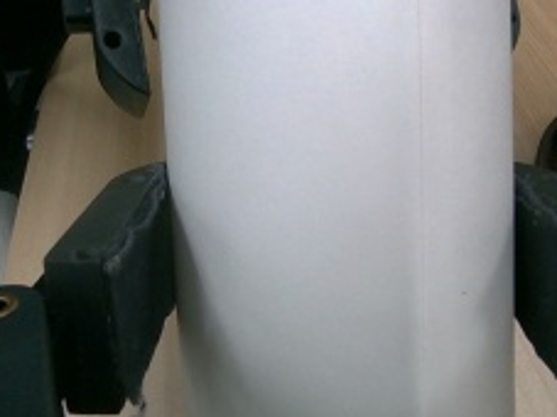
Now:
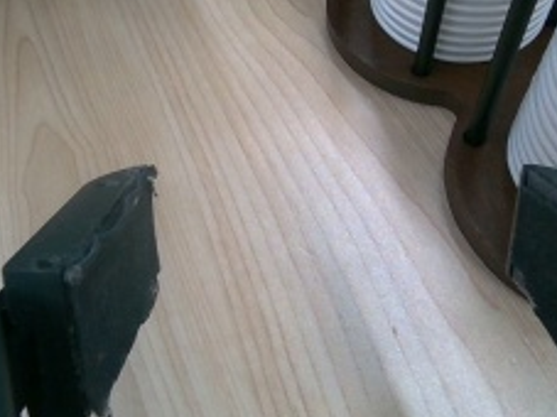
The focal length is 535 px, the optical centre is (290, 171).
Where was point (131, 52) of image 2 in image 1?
hidden
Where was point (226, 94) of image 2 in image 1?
hidden
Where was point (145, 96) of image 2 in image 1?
hidden
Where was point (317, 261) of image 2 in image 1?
out of view
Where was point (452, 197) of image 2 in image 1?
out of view
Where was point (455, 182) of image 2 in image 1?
out of view
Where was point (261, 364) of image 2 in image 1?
out of view
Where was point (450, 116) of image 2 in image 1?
out of view
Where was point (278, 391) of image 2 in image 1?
out of view
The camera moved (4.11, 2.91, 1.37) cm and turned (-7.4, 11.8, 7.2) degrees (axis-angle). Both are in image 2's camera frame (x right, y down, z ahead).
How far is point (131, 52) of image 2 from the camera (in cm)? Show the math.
In image 1: hidden, so can't triangulate
Depth ≈ 25.0 cm
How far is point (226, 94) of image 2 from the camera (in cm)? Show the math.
In image 1: hidden, so can't triangulate
Depth ≈ 23.2 cm
